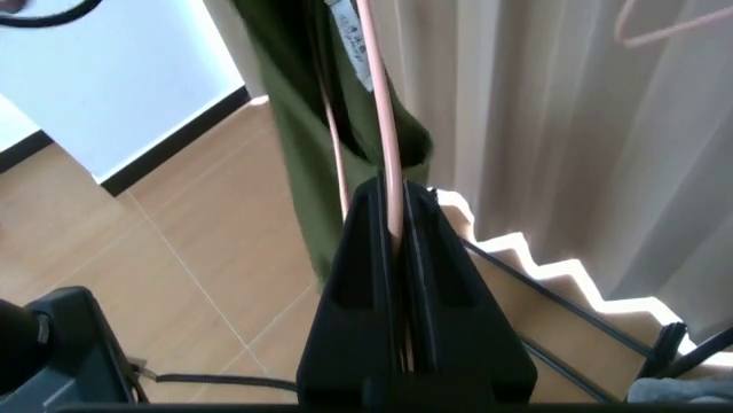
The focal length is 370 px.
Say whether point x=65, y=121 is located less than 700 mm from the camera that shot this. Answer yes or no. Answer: No
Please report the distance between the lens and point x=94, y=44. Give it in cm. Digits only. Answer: 141.6
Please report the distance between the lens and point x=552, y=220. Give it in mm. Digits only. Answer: 955
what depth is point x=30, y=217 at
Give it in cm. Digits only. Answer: 172.8
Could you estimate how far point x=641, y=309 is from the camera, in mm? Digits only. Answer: 908
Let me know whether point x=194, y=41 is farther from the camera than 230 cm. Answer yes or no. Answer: No
